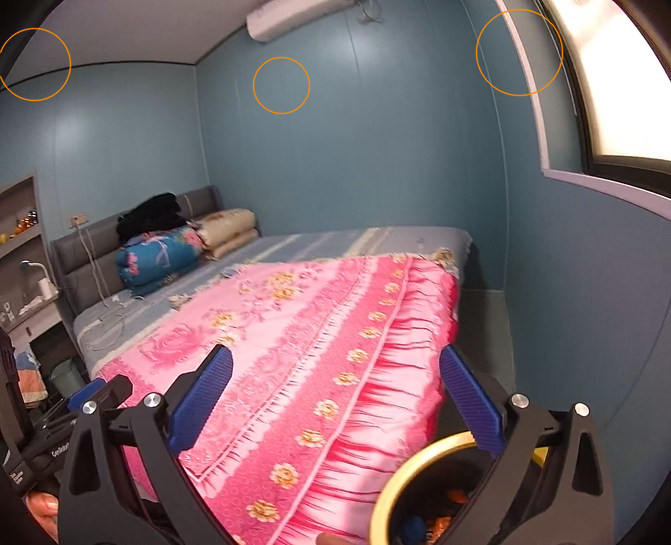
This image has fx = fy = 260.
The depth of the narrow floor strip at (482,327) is 1.30 m.
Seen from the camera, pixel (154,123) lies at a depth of 1.78 m.
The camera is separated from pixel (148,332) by 0.93 m.
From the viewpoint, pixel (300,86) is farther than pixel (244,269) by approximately 0.24 m.
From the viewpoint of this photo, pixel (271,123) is 1.89 m away.
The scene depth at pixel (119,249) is 1.53 m.
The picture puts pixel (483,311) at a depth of 1.43 m.
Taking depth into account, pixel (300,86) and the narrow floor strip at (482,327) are 2.14 m apart.
